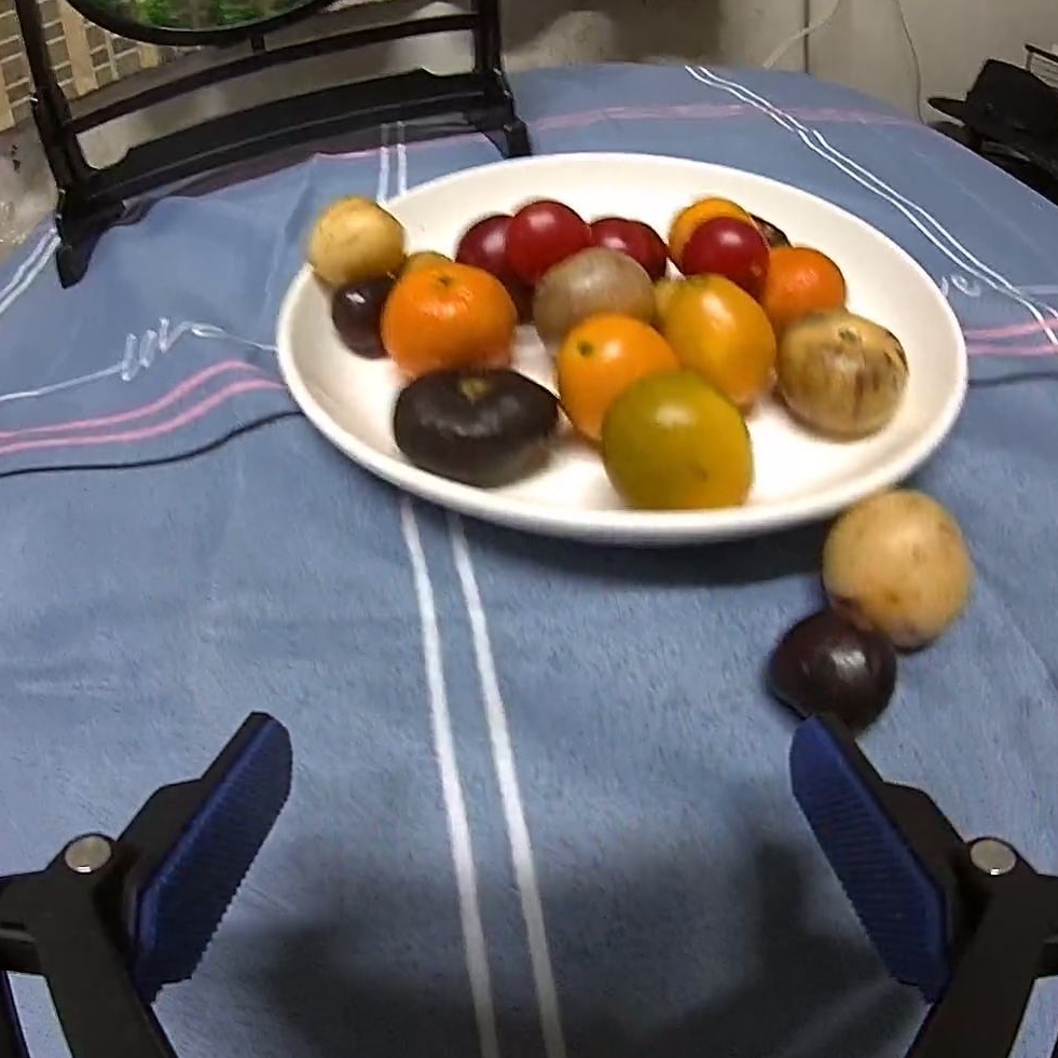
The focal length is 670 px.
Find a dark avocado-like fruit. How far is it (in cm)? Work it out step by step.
Pixel: (463, 425)
Edge pixels: (393, 428), (558, 428)
Size in the image = 558 - 393 = 165 px
Real size ~ 4.7 cm
Depth = focal length * real size / size in the image = 670 * 4.7 / 165 = 19.1 cm
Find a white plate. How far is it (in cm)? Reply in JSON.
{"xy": [643, 192], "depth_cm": 30.4}
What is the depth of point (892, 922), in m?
0.067
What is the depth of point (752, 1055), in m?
0.099
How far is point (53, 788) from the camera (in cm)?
13.9
